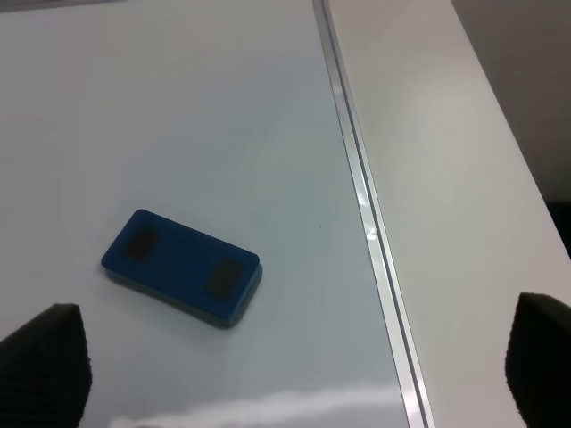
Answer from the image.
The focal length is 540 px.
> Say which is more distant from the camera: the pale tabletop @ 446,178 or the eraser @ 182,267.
The pale tabletop is further away.
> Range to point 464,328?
Maybe 41 centimeters.
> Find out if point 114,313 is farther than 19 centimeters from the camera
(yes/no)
yes
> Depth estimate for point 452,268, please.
Somewhere near 44 centimeters.
